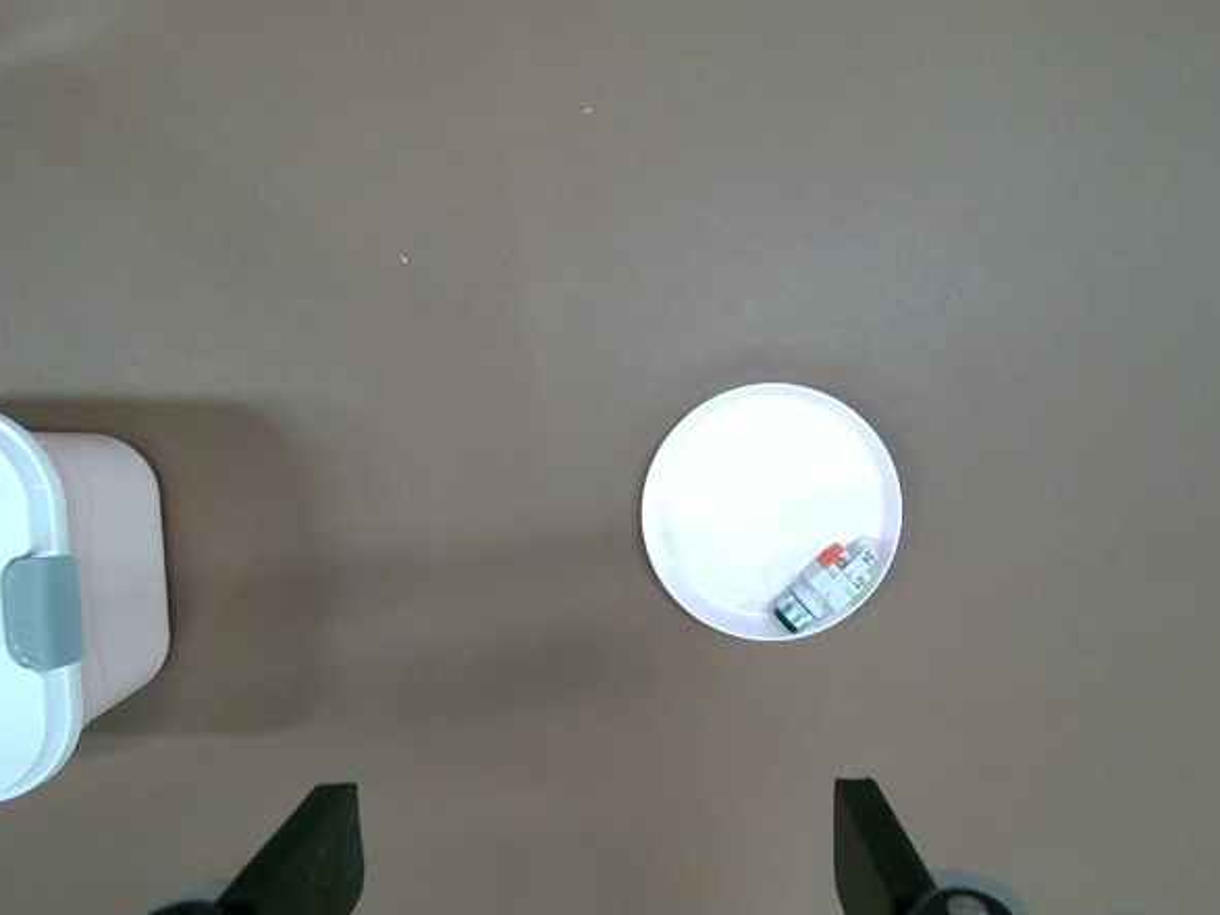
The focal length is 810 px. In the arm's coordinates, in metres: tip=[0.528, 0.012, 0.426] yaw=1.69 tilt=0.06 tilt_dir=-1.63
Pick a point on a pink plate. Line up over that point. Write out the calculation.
Pink plate: pixel (751, 489)
Where the gripper would land: (666, 522)
Error right in the picture ≈ 0.062 m
Error up in the picture ≈ 0.023 m
Picture right, in the arm's axes = (cos(yaw), sin(yaw)) = (cos(1.69), sin(1.69)) = (-0.119, 0.993)
Picture up, in the arm's axes = (-sin(yaw), cos(yaw)) = (-0.993, -0.119)
Move = error right × picture right + error up × picture up = 0.062 × (-0.119, 0.993) + 0.023 × (-0.993, -0.119) = (-0.030, 0.059) m
New position = tip + move = (0.528, 0.012) + (-0.030, 0.059) = (0.498, 0.071) m
Length of the move = √((-0.030)² + 0.059²) = 0.066 m
Already lined up (within 0.02 m)? 0.066 ≥ 0.02, so no
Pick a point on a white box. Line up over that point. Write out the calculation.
White box: pixel (23, 564)
Where the gripper would land: (666, 522)
Error right in the picture ≈ -0.357 m
Error up in the picture ≈ 0.001 m
Picture right, in the arm's axes = (cos(yaw), sin(yaw)) = (cos(1.69), sin(1.69)) = (-0.119, 0.993)
Picture up, in the arm's axes = (-sin(yaw), cos(yaw)) = (-0.993, -0.119)
Move = error right × picture right + error up × picture up = -0.357 × (-0.119, 0.993) + 0.001 × (-0.993, -0.119) = (0.041, -0.355) m
New position = tip + move = (0.528, 0.012) + (0.041, -0.355) = (0.569, -0.343) m
Length of the move = √(0.041² + (-0.355)²) = 0.357 m
Already lined up (within 0.02 m)? 0.357 ≥ 0.02, so no
